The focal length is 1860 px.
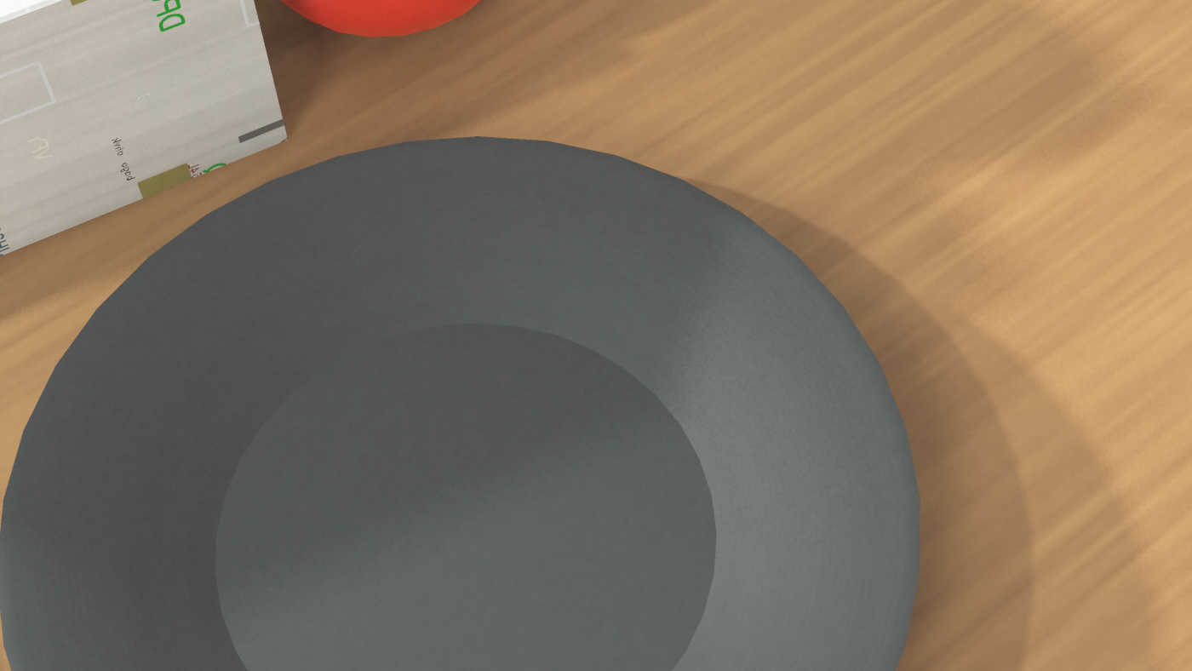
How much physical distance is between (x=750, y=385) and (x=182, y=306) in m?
0.118

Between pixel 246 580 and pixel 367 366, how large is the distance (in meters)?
0.053

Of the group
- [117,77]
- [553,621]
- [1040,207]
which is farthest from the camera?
[1040,207]

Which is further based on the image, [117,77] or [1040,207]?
[1040,207]

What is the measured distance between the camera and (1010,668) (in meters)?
0.356

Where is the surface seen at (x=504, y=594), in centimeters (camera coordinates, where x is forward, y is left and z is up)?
(36.1, 1.8, -5.0)

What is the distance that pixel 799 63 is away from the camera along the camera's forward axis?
1.431 ft

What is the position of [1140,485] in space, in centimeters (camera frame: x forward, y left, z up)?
(37.7, -11.0, -3.0)

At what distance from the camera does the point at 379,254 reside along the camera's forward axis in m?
0.395

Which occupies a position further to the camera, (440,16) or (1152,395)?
(440,16)

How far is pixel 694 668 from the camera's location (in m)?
0.351

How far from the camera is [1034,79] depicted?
0.433 m

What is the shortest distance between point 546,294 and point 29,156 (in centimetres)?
11.2

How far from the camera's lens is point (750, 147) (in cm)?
42.3

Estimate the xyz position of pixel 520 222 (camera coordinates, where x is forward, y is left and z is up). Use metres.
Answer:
(0.397, 0.016, 0.024)

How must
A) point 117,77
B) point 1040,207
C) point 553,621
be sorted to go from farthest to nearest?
1. point 1040,207
2. point 117,77
3. point 553,621

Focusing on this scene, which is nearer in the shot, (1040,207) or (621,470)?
(621,470)

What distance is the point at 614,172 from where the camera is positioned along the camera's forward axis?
0.396 meters

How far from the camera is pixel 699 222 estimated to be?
39.0 centimetres

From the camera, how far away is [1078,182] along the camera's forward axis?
41.7 centimetres

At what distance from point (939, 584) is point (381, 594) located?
10.9 cm

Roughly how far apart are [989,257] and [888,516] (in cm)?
8.0
